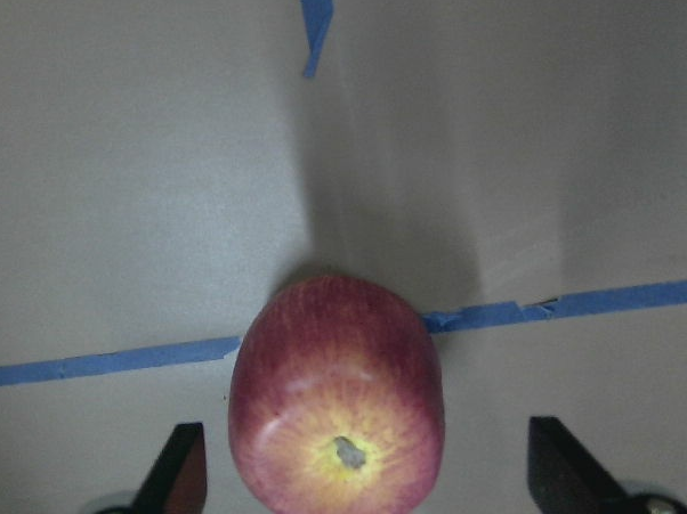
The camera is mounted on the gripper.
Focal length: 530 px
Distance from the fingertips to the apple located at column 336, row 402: 0.019 metres.
